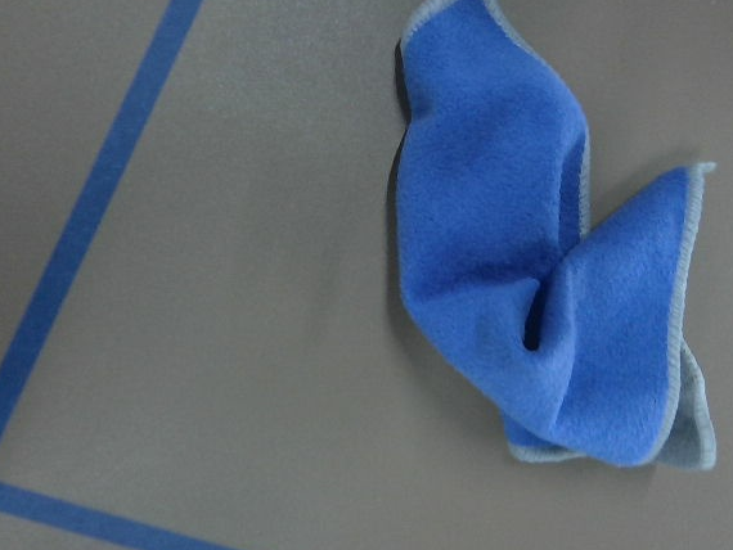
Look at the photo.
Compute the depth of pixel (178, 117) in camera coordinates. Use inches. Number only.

8.5

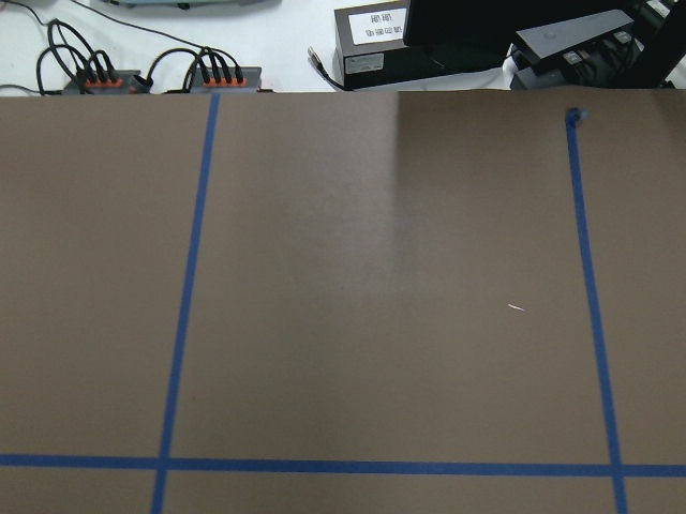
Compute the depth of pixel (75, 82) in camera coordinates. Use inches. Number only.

26.7

